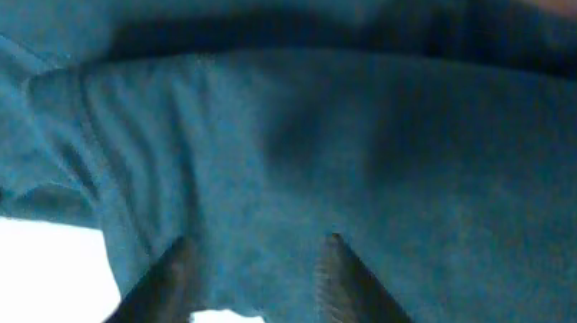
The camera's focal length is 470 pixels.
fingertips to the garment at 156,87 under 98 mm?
yes
